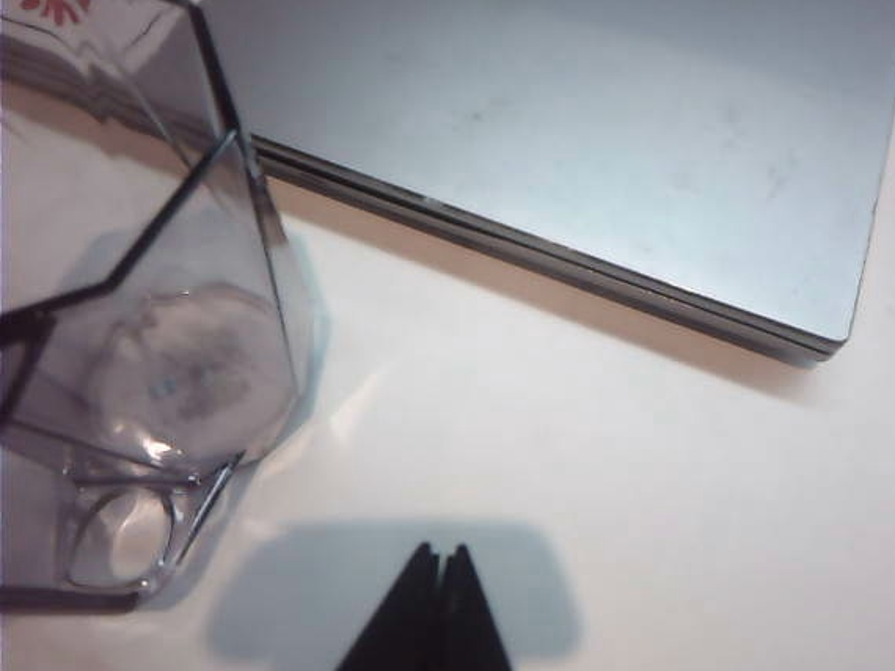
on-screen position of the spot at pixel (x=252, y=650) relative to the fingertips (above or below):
below
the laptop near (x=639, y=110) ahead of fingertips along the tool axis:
0.161 metres
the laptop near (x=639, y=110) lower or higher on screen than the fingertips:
higher
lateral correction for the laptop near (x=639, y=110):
right
